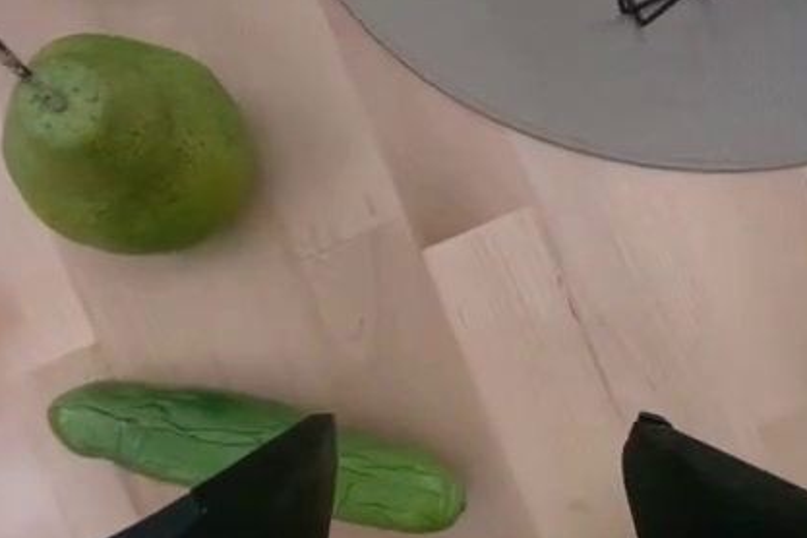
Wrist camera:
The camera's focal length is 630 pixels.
### To centre the cucumber at (173, 432), which direction would be productive to pan, left or right?
left

### To hold on to the green pear-like fruit at (128, 155) for as long as possible while panning, which way should the camera go, right or left?
left

### Suppose the green pear-like fruit at (128, 155) gets bumped leftward in the photo. Does that move it toward the centre?
no

### Should the gripper head left in the camera's view if it wants to get sideways closer to the cucumber at (173, 432)?
yes

